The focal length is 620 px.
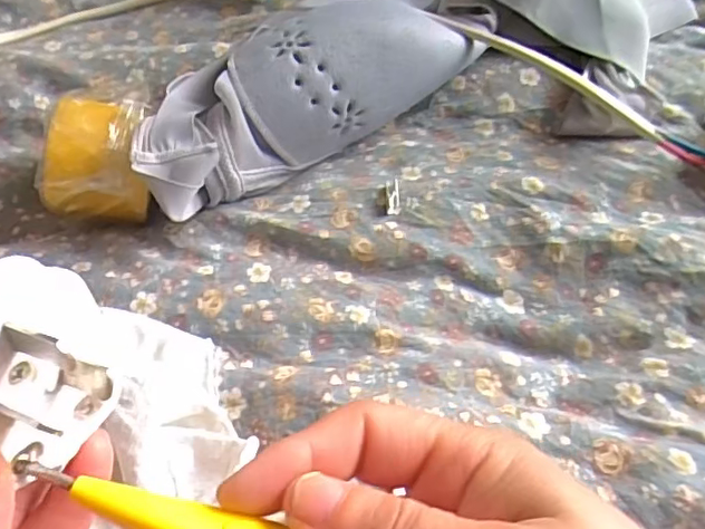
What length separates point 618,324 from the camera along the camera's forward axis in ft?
0.887

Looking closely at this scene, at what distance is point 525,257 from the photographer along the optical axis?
29.6 cm

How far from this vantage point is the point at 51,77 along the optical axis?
37.6cm

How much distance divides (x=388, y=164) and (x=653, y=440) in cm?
18.1

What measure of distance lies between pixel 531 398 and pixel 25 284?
192mm

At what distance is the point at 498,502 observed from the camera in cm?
15.3

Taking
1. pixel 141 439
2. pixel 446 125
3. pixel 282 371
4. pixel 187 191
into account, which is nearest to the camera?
pixel 141 439

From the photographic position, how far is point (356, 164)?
1.105 feet

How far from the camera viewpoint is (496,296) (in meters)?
0.290

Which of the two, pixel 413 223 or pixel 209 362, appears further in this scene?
pixel 413 223

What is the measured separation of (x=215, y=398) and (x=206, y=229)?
3.76 inches

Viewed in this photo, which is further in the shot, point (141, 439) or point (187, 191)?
point (187, 191)

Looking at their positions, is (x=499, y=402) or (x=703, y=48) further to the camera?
(x=703, y=48)

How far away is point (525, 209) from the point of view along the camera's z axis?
0.303 metres

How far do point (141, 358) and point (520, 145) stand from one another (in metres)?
0.220

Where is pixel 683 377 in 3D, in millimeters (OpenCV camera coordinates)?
(134, 46, 250)

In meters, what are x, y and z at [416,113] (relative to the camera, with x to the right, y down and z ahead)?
(0.038, -0.088, 0.363)

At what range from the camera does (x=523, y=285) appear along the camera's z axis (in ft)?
0.957

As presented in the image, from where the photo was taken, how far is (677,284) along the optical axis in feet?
0.899

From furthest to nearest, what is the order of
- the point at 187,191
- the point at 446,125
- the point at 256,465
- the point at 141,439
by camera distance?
1. the point at 446,125
2. the point at 187,191
3. the point at 141,439
4. the point at 256,465

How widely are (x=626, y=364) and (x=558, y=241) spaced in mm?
63

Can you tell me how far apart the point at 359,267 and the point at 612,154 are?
5.91 inches

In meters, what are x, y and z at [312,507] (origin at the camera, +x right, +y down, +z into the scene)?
(-0.010, 0.060, 0.155)
